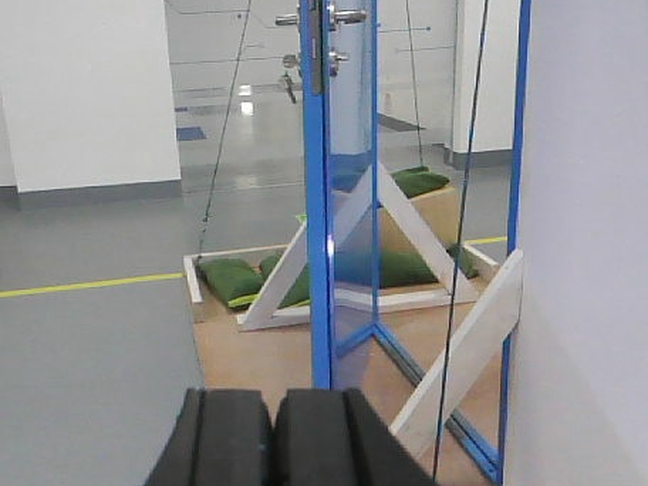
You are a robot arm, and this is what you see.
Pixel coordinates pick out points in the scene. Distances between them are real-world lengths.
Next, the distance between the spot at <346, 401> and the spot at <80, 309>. Approx. 109.9 inches.
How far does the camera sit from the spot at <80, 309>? Approx. 107.1 inches.
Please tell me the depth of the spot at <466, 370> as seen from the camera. Approx. 54.5 inches.
